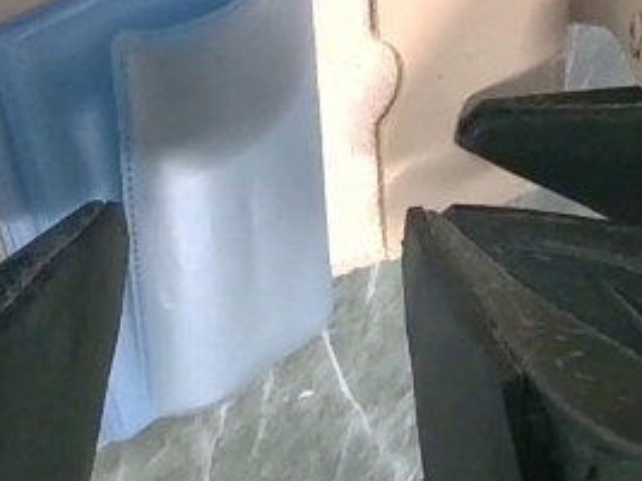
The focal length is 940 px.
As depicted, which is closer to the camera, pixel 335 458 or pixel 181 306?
pixel 181 306

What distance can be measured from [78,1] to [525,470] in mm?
99

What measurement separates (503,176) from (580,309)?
68 mm

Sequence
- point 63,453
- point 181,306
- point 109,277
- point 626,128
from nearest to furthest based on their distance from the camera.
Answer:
point 63,453 < point 109,277 < point 181,306 < point 626,128

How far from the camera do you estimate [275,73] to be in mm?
163

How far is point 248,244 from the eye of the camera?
7.11 inches

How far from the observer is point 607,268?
0.182m

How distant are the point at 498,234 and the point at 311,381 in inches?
3.46

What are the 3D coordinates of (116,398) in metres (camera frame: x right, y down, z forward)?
(-0.040, 0.030, 0.187)

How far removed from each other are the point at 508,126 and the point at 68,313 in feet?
0.440

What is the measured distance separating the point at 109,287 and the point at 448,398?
2.20 inches

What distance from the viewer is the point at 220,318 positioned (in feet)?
0.610

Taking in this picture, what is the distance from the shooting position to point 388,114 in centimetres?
21.6

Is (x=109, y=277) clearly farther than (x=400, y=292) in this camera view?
No

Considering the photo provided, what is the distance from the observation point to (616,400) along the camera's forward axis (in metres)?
0.080

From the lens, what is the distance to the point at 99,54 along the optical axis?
14.6 centimetres

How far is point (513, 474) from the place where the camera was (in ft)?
0.270

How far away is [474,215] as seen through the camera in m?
0.196

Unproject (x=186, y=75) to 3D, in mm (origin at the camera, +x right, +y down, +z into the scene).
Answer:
(-22, -27, 149)

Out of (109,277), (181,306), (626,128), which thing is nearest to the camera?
(109,277)

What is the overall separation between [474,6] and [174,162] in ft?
0.303

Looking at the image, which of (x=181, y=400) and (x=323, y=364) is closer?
(x=181, y=400)

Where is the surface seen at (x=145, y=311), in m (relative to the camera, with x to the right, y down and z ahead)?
(-0.033, 0.013, 0.179)
